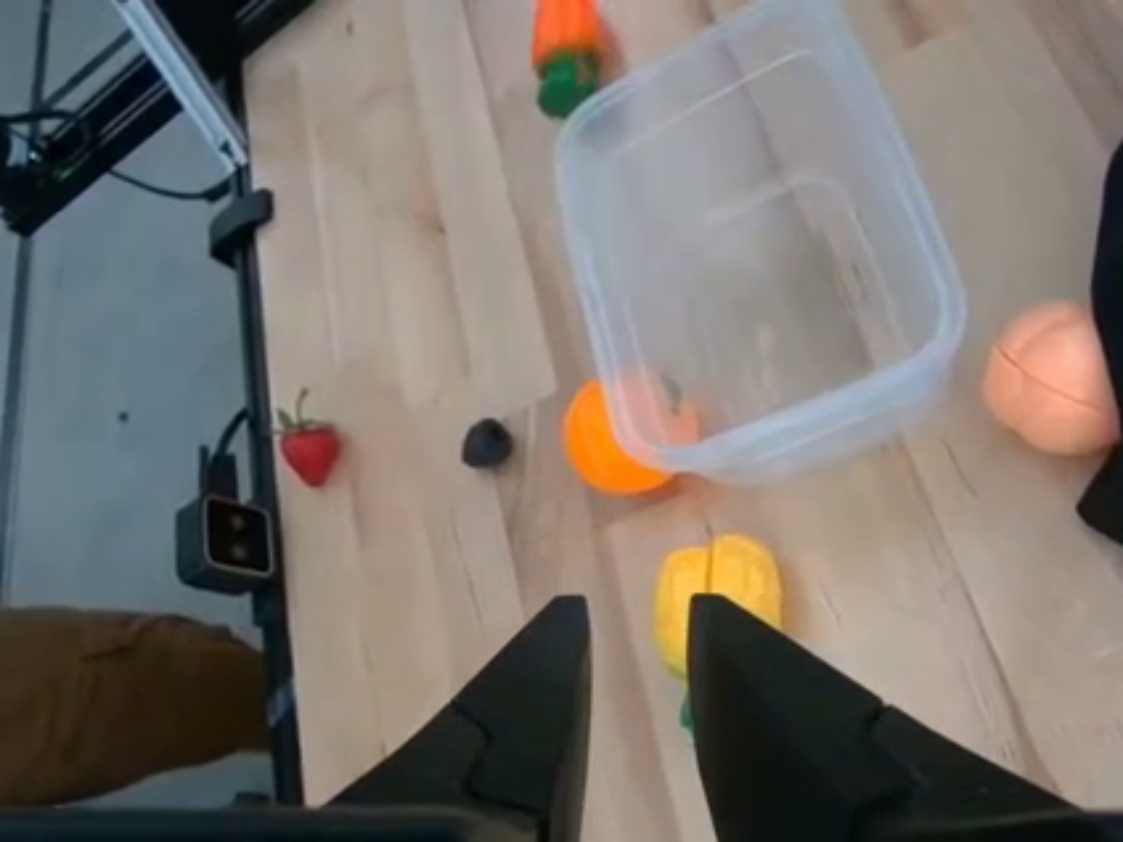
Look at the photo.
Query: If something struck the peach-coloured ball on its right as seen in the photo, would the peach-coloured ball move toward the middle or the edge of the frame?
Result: The middle
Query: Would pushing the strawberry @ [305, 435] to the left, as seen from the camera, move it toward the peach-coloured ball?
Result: No
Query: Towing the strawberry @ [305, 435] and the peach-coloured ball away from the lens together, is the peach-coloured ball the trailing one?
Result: Yes
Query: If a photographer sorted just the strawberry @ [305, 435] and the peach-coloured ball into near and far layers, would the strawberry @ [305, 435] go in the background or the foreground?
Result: The background
